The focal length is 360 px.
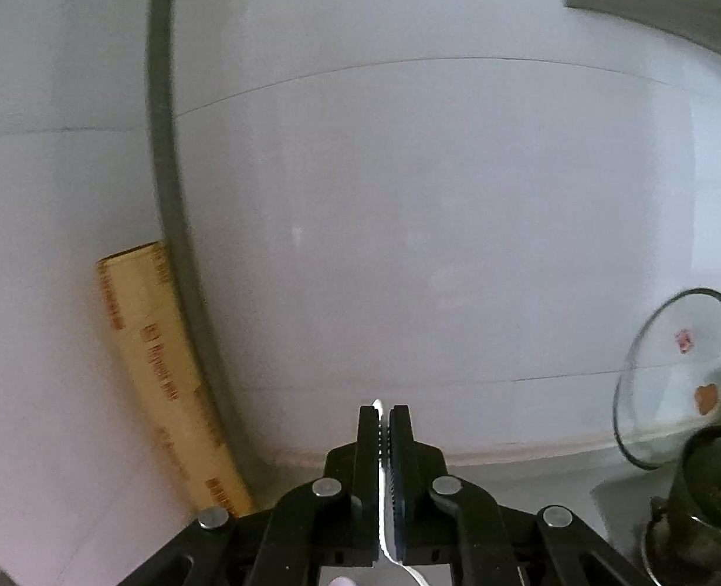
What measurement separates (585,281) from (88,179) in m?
0.641

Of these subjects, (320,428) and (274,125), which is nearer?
(274,125)

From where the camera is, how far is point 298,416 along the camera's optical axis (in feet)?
1.765

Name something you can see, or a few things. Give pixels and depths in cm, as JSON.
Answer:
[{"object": "tiled wall", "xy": [439, 214], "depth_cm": 41.2}]

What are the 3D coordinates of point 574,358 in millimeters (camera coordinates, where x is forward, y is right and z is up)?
(437, 299, -87)

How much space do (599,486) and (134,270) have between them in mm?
701

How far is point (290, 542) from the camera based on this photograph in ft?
0.176

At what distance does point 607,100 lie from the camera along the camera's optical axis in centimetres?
32.2

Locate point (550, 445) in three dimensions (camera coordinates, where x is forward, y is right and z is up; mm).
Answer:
(482, 302, -240)

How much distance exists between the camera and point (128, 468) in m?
0.348

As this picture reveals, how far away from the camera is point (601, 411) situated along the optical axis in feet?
1.478

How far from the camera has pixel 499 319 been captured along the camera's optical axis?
440 mm

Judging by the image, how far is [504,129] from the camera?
1.199 feet

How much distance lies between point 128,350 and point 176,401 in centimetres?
8.1

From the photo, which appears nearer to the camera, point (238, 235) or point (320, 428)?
point (238, 235)

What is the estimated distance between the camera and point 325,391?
1.687ft

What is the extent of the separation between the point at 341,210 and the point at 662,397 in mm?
580
